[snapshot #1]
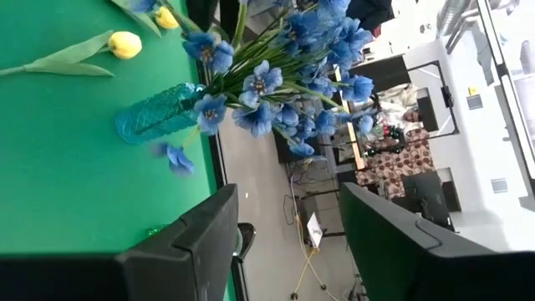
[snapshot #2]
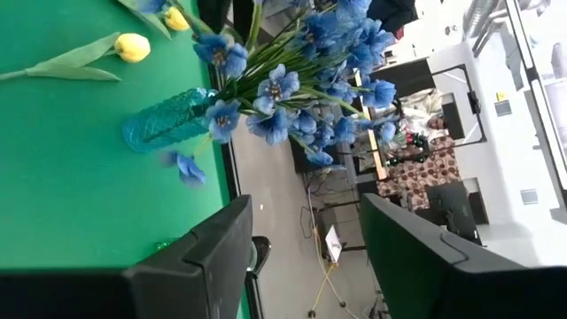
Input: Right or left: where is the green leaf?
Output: Left.
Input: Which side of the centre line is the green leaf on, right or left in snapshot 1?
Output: Left.
